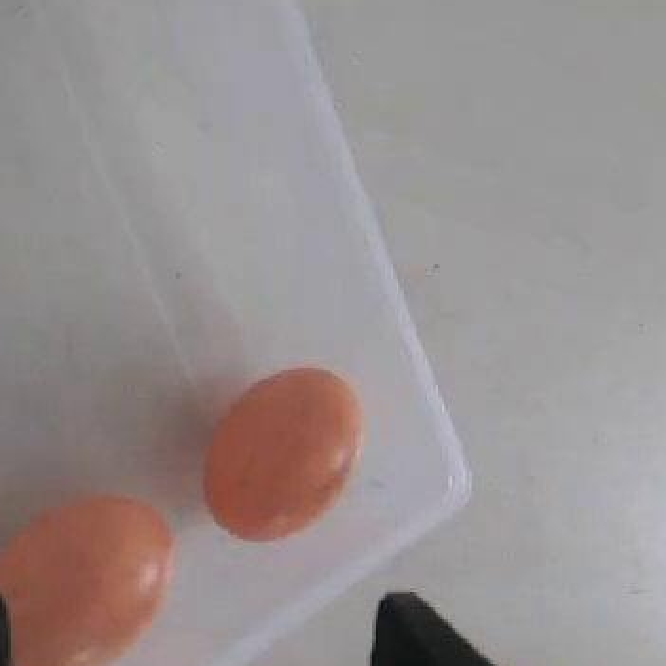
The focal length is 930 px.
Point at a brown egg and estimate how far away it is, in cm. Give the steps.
Position in the image: (80, 577)
Opposite edges: (65, 506), (110, 660)
Span in pixels = √((110 - 65)² + (660 - 506)²) = 160 px
Actual span ≈ 4.3 cm
Depth = focal length · actual span / span in pixels = 930 · 4.3 / 160 = 25.0 cm
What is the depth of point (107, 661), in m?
0.248
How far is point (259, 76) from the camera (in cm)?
31.9
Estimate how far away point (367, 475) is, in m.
0.336
